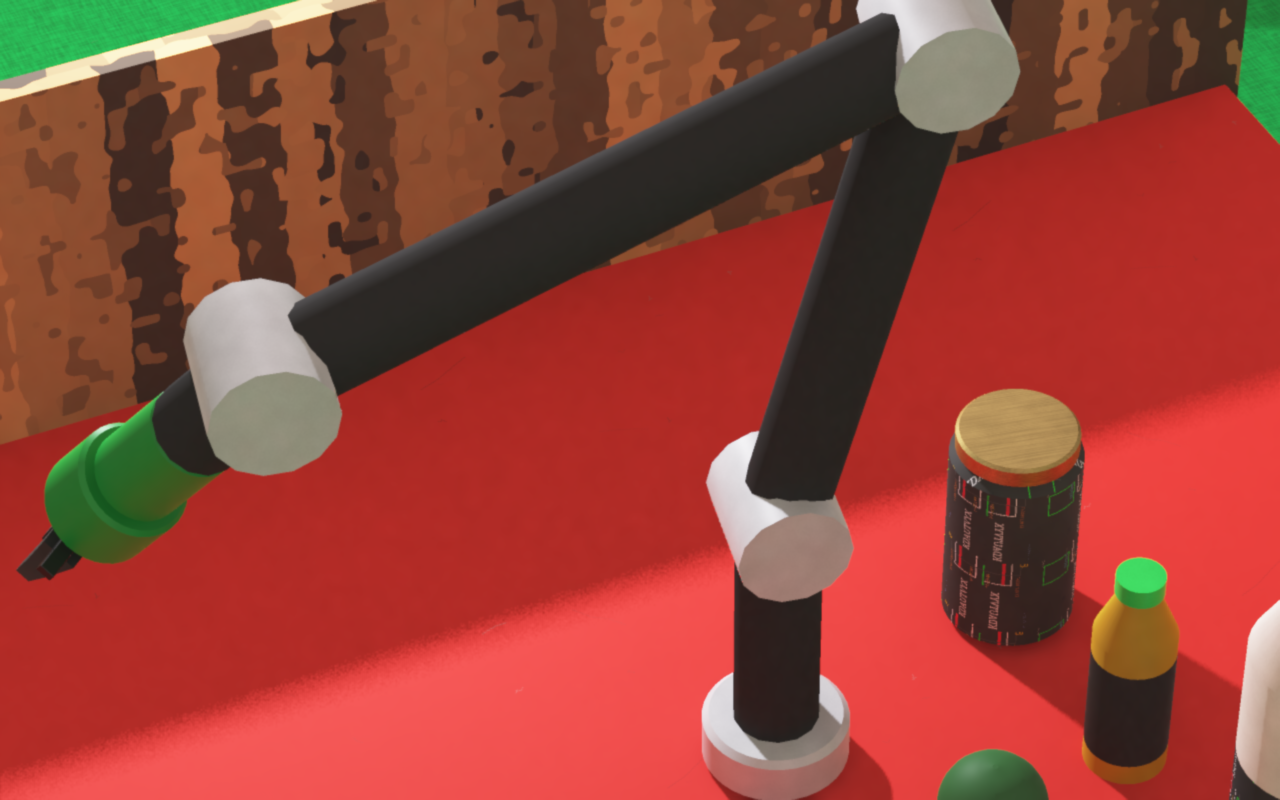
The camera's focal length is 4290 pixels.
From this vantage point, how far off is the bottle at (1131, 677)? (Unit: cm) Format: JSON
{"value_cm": 254}
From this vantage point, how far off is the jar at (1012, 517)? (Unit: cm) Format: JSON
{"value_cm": 260}
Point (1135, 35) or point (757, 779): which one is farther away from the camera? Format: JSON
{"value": "point (1135, 35)"}
